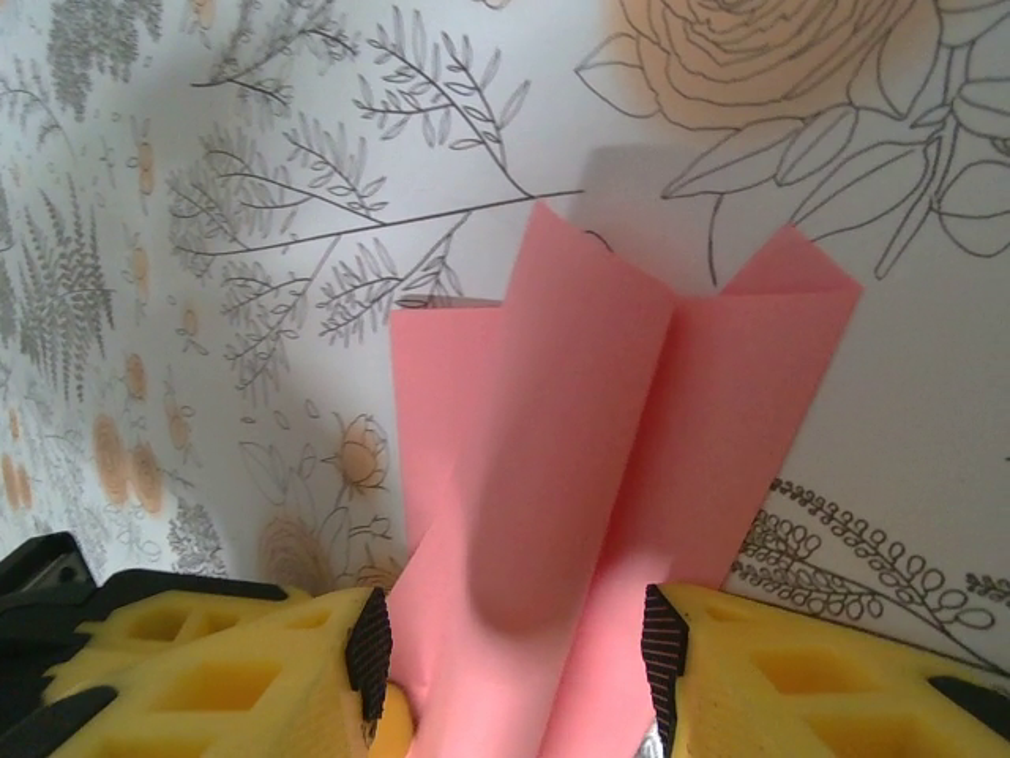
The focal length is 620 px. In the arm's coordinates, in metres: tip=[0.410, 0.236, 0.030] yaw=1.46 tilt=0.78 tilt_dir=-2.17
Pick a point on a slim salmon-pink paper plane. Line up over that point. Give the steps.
Slim salmon-pink paper plane: pixel (602, 422)
Where the gripper would land: (561, 588)
Error right in the picture ≈ 0.008 m
Error up in the picture ≈ 0.029 m
Picture right, in the arm's axes = (cos(yaw), sin(yaw)) = (cos(1.46), sin(1.46)) = (0.111, 0.994)
Picture up, in the arm's axes = (-sin(yaw), cos(yaw)) = (-0.994, 0.111)
Move = error right × picture right + error up × picture up = 0.008 × (0.111, 0.994) + 0.029 × (-0.994, 0.111) = (-0.028, 0.011) m
New position = tip + move = (0.410, 0.236) + (-0.028, 0.011) = (0.382, 0.247) m
Distance to move = √((-0.028)² + 0.011²) = 0.030 m
Lined up before moving (within 0.02 m)? 0.030 ≥ 0.02, so no
